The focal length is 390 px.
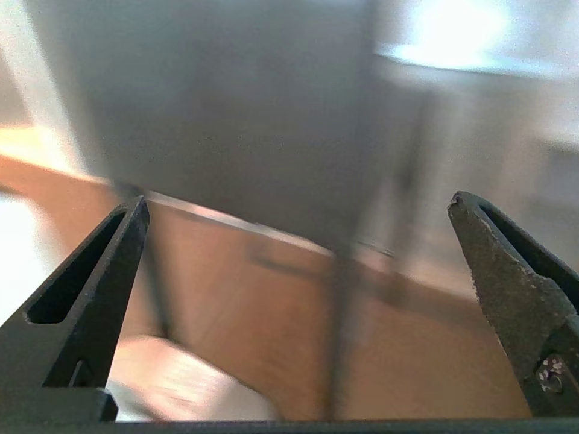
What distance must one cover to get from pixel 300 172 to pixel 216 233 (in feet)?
2.928

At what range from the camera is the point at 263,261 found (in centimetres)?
111.4

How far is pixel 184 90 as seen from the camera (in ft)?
1.181

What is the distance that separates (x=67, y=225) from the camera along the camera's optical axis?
1.254m

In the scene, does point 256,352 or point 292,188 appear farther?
point 256,352

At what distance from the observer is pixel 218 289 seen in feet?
3.417

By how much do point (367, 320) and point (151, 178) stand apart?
684 mm

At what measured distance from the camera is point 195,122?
1.238 ft

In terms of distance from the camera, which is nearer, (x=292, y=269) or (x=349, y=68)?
(x=349, y=68)

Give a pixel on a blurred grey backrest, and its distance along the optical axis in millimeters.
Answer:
(221, 120), 362 millimeters

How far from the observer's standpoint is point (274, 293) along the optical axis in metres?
1.025

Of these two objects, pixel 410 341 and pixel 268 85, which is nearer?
pixel 268 85

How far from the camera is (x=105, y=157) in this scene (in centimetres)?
47.3

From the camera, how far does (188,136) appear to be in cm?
39.3

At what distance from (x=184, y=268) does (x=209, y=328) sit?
0.743ft

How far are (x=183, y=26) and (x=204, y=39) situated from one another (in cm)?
2.1

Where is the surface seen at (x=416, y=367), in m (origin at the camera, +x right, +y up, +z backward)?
(0.277, -0.331, -0.860)

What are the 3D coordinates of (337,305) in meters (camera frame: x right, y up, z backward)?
(0.054, -0.102, -0.447)
